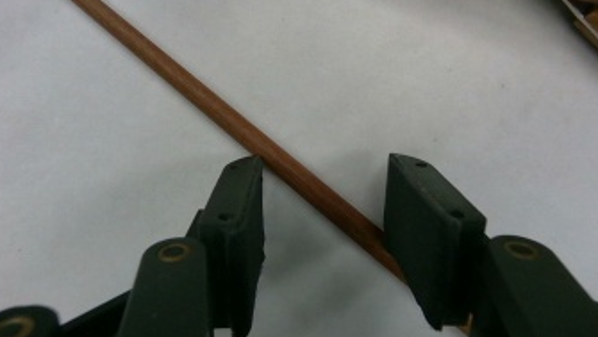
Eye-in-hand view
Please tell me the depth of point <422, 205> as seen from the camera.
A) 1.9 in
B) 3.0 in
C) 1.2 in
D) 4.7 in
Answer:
B
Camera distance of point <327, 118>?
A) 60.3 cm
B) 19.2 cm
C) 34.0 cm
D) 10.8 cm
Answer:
D
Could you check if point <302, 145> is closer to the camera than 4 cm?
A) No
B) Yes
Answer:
A
